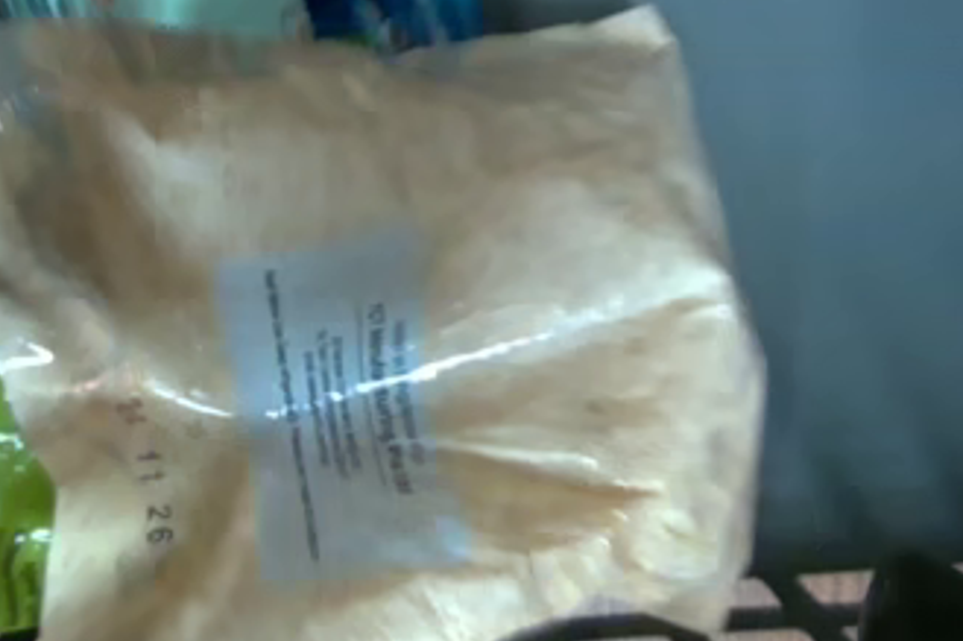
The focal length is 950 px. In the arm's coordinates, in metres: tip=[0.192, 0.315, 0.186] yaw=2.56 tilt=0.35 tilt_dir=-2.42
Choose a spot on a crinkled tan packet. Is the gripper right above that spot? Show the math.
Crinkled tan packet: pixel (338, 264)
Going straight down, the gripper lands at: (301, 414)
Offset right in the image ≈ 0.007 m
Offset up in the image ≈ 0.025 m
Image right, in the arm's axes = (cos(yaw), sin(yaw)) = (cos(2.56), sin(2.56)) = (-0.836, 0.549)
Image up, in the arm's axes = (-sin(yaw), cos(yaw)) = (-0.549, -0.836)
Move = offset right · image right + offset up · image up = 0.007 · (-0.836, 0.549) + 0.025 · (-0.549, -0.836) = (-0.020, -0.017) m
Goal = tip + move = (0.192, 0.315) + (-0.020, -0.017) = (0.172, 0.298) m
Length of the move = √((-0.020)² + (-0.017)²) = 0.026 m
Lined up (within 0.02 m)? 0.026 ≥ 0.02, so no
